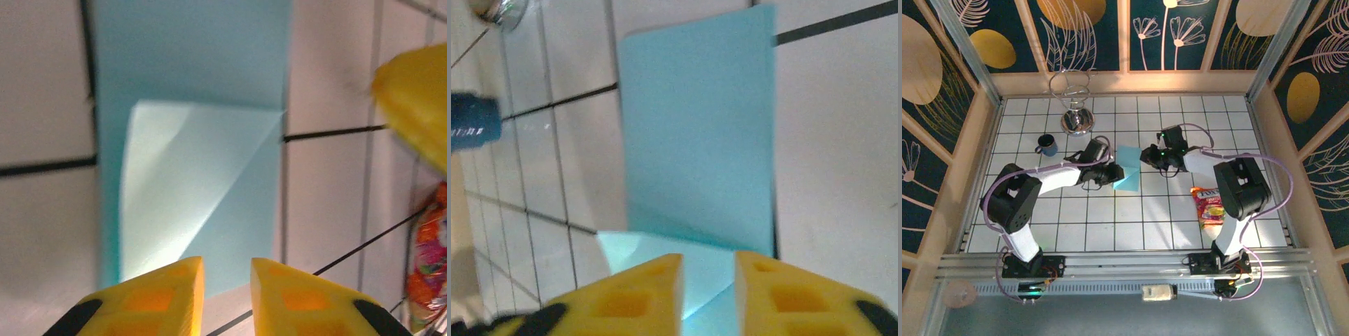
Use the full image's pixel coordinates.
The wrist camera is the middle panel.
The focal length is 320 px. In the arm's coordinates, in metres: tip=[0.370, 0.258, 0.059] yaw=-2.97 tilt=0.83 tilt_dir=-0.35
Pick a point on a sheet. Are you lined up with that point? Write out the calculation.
Sheet: at (701, 131)
Where the gripper would land if lowered vertically: (789, 228)
Gap right in the picture ≈ -0.044 m
Gap up in the picture ≈ 0.037 m
Picture right, in the arm's axes = (cos(yaw), sin(yaw)) = (cos(-2.97), sin(-2.97)) = (-0.985, -0.171)
Picture up, in the arm's axes = (-sin(yaw), cos(yaw)) = (0.171, -0.985)
Move = gap right · picture right + gap up · picture up = -0.044 · (-0.985, -0.171) + 0.037 · (0.171, -0.985) = (0.050, -0.029) m
Goal = tip + move = (0.370, 0.258) + (0.050, -0.029) = (0.420, 0.229) m
Length of the move = √(0.050² + (-0.029)²) = 0.058 m
Lined up (within 0.02 m)? 0.058 ≥ 0.02, so no
